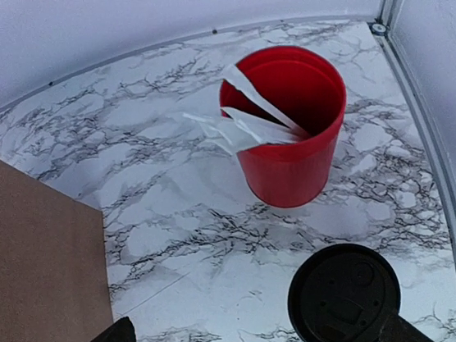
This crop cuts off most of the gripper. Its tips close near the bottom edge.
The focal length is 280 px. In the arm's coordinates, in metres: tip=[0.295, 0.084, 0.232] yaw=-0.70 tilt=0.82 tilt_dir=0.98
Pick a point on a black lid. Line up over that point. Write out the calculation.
Black lid: pixel (345, 291)
Spot straight below the gripper: (279, 309)
Gap right in the picture ≈ 0.052 m
Gap up in the picture ≈ 0.015 m
Picture right, in the arm's axes = (cos(yaw), sin(yaw)) = (cos(-0.70), sin(-0.70)) = (0.765, -0.644)
Picture up, in the arm's axes = (-sin(yaw), cos(yaw)) = (0.644, 0.765)
Move = gap right × picture right + gap up × picture up = 0.052 × (0.765, -0.644) + 0.015 × (0.644, 0.765) = (0.049, -0.022) m
Target = tip + move = (0.295, 0.084) + (0.049, -0.022) = (0.344, 0.062) m
Length of the move = √(0.049² + (-0.022)²) = 0.054 m
Lined up to begin with (within 0.02 m)? 0.054 ≥ 0.02, so no
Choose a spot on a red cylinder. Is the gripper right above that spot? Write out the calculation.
Red cylinder: pixel (287, 175)
Spot straight below the gripper: (279, 309)
Gap right in the picture ≈ 0.014 m
Gap up in the picture ≈ 0.117 m
Picture right, in the arm's axes = (cos(yaw), sin(yaw)) = (cos(-0.70), sin(-0.70)) = (0.765, -0.644)
Picture up, in the arm's axes = (-sin(yaw), cos(yaw)) = (0.644, 0.765)
Move = gap right × picture right + gap up × picture up = 0.014 × (0.765, -0.644) + 0.117 × (0.644, 0.765) = (0.086, 0.080) m
Target = tip + move = (0.295, 0.084) + (0.086, 0.080) = (0.381, 0.164) m
Length of the move = √(0.086² + 0.080²) = 0.117 m
Lined up (within 0.02 m)? 0.117 ≥ 0.02, so no
